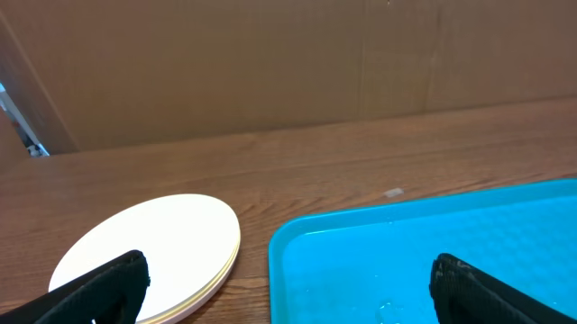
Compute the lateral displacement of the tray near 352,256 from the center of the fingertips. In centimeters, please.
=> right 6.5cm
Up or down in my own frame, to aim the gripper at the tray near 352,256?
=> down
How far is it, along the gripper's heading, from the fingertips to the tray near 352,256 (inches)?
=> about 6.3in
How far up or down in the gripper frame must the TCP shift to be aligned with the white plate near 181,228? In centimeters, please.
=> down 16.2cm
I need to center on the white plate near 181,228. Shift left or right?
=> left
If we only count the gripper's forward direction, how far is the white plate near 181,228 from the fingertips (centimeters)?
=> about 22.1cm
